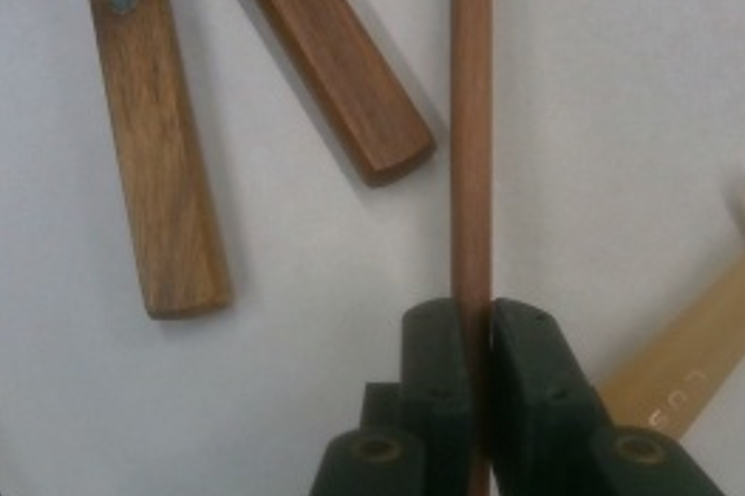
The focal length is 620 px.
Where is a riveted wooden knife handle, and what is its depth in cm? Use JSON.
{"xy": [165, 191], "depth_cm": 11.7}
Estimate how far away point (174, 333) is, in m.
0.129
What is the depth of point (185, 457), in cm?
12.9
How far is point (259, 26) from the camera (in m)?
0.128
